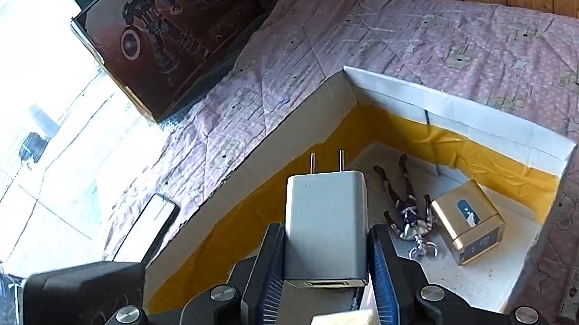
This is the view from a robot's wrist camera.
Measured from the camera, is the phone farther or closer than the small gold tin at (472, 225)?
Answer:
Farther
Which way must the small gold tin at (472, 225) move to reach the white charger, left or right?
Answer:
Left
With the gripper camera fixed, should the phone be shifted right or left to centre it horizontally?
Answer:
Right
